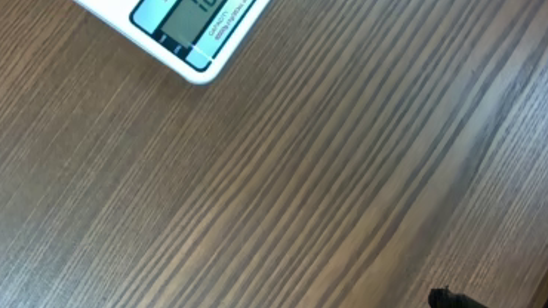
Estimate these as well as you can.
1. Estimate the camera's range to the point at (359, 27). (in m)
0.320
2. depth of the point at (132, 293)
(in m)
0.281
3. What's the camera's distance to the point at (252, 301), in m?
0.295
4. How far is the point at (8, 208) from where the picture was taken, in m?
0.270
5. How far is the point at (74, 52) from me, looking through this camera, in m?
0.284
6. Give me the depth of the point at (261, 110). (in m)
0.304
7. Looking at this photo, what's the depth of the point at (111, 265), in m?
0.280
